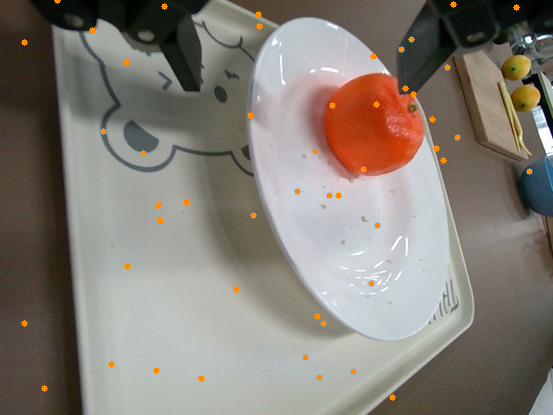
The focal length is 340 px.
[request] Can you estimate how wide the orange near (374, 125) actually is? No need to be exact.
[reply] 6 centimetres
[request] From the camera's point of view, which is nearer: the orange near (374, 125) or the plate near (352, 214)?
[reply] the orange
